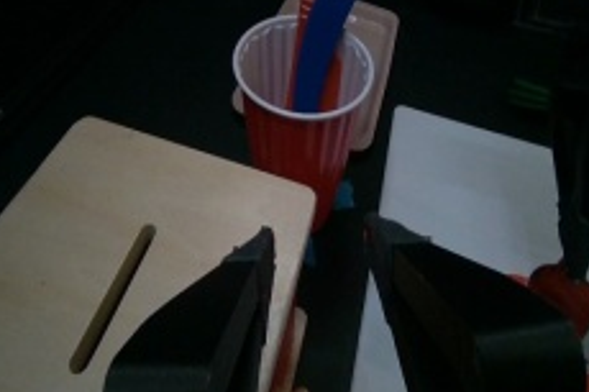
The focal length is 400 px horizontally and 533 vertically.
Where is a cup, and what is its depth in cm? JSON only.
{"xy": [311, 149], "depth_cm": 26.1}
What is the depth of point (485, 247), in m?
0.330
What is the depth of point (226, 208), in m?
0.204
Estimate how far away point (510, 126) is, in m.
0.419
